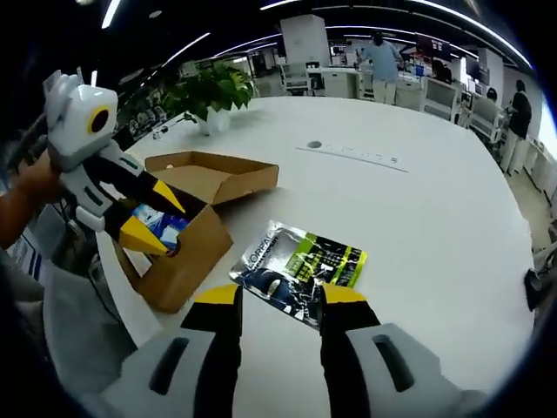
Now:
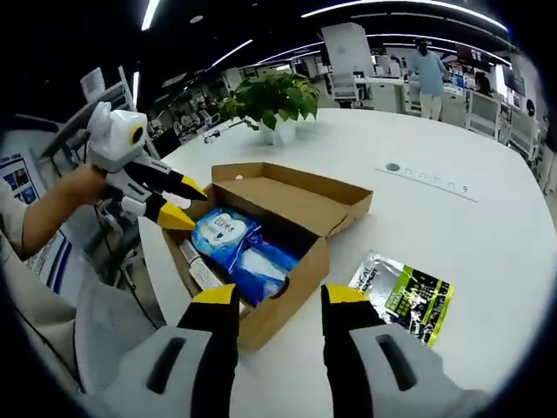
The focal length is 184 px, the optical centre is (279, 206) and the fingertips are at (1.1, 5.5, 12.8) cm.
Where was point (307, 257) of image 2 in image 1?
[195, 223]
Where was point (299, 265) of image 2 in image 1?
[188, 228]
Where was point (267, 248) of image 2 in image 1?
[182, 223]
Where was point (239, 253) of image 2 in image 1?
[159, 229]
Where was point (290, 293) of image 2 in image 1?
[187, 255]
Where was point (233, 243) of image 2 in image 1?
[158, 222]
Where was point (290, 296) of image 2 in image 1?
[188, 258]
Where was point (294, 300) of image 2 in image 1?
[198, 262]
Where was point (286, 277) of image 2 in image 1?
[178, 240]
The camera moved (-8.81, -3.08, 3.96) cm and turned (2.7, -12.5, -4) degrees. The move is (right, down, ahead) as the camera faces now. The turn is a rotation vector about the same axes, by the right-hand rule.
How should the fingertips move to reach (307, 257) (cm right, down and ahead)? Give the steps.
Match in image 1: (195, 223)
Lens distortion: too large to triangulate
Depth ≈ 18.7 cm
Right of the camera ≈ 3.0 cm
Down from the camera ≈ 5.4 cm
From the fingertips = (right, down, depth) - fingertips = (3.0, 5.4, 18.7) - (1.1, 5.5, 12.8) = (1.9, -0.1, 5.9) cm
Between the fingers? no
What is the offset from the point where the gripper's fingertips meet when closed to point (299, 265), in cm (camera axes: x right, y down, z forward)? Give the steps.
Match in image 1: (188, 228)
Lens distortion: too large to triangulate
Depth ≈ 18.1 cm
Right of the camera ≈ 2.1 cm
Down from the camera ≈ 6.1 cm
From the fingertips = (right, down, depth) - fingertips = (2.1, 6.1, 18.1) - (1.1, 5.5, 12.8) = (1.0, 0.6, 5.3) cm
Between the fingers? no
